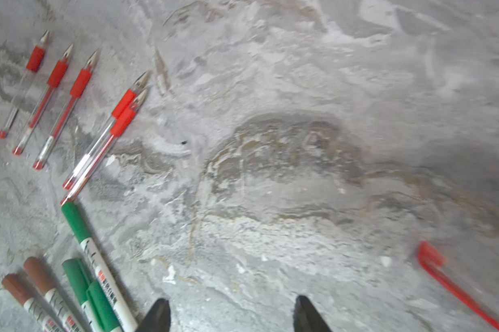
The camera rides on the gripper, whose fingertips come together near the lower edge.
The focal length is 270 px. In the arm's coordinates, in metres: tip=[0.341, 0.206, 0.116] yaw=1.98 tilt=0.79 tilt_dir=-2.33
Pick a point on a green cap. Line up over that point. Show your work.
Green cap: pixel (69, 208)
Where the gripper would land: (291, 274)
Error right in the image ≈ -0.215 m
Error up in the image ≈ 0.046 m
Image right, in the arm's axes = (cos(yaw), sin(yaw)) = (cos(1.98), sin(1.98)) = (-0.398, 0.917)
Image up, in the arm's axes = (-sin(yaw), cos(yaw)) = (-0.917, -0.398)
Move = error right × image right + error up × image up = -0.215 × (-0.398, 0.917) + 0.046 × (-0.917, -0.398) = (0.043, -0.215) m
Goal = tip + move = (0.341, 0.206) + (0.043, -0.215) = (0.384, -0.009) m
Length of the move = √(0.043² + (-0.215)²) = 0.219 m
Lined up before moving (within 0.02 m)? 0.219 ≥ 0.02, so no
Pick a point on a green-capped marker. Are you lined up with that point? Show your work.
Green-capped marker: pixel (97, 297)
Where the gripper would land: (291, 274)
Error right in the image ≈ -0.166 m
Error up in the image ≈ -0.026 m
Image right, in the arm's axes = (cos(yaw), sin(yaw)) = (cos(1.98), sin(1.98)) = (-0.398, 0.917)
Image up, in the arm's axes = (-sin(yaw), cos(yaw)) = (-0.917, -0.398)
Move = error right × image right + error up × image up = -0.166 × (-0.398, 0.917) + (-0.026) × (-0.917, -0.398) = (0.090, -0.142) m
Goal = tip + move = (0.341, 0.206) + (0.090, -0.142) = (0.431, 0.064) m
Length of the move = √(0.090² + (-0.142)²) = 0.168 m
Lined up (within 0.02 m)? 0.168 ≥ 0.02, so no
